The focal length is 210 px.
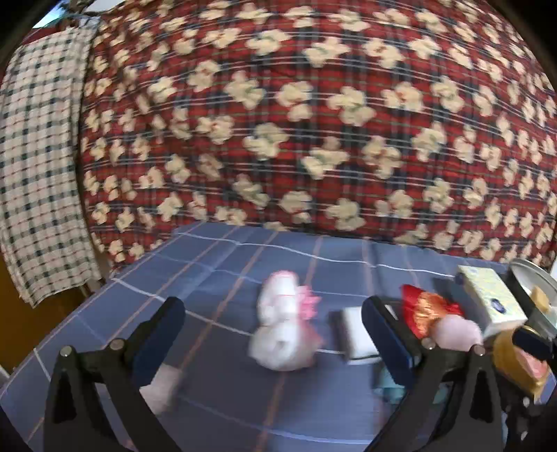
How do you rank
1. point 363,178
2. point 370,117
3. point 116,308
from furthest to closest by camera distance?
point 363,178 → point 370,117 → point 116,308

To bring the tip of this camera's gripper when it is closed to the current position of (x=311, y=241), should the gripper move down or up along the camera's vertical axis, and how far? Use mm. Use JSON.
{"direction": "up", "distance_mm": 29}

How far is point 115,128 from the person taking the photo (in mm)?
433

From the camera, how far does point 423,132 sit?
271mm

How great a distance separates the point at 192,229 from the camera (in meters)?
0.44

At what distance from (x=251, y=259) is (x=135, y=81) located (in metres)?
0.52

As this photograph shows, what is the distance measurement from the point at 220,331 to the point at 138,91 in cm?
55.5

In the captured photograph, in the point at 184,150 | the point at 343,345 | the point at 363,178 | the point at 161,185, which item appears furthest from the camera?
the point at 161,185

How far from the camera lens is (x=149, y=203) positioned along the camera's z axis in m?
0.51

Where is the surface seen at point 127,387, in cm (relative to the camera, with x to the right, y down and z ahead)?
(-4.6, 4.7, 4.2)

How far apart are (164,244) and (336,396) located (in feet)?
1.22

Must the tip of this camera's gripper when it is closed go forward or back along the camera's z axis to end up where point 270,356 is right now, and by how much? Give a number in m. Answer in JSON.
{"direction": "forward", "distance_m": 0.024}

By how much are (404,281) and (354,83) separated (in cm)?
33.6

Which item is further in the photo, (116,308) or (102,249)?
(102,249)

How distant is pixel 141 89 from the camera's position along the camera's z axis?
342mm

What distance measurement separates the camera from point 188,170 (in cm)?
44.9

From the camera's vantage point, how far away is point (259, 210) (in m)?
0.45

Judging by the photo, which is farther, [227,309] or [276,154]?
[276,154]

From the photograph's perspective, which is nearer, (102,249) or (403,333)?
(403,333)

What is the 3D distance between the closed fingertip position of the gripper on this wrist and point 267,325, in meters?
0.06

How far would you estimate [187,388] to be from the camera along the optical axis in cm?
13.9

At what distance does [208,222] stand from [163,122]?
0.868 ft

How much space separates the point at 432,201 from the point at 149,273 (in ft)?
1.70

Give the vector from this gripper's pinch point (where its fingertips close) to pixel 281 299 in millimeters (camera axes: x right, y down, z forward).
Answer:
(9, 24, 66)

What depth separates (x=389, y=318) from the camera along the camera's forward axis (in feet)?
0.27

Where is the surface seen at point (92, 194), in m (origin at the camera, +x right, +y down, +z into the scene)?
(-0.593, -0.143, 0.502)

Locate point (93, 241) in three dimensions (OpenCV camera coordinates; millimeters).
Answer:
(-625, 12, 549)
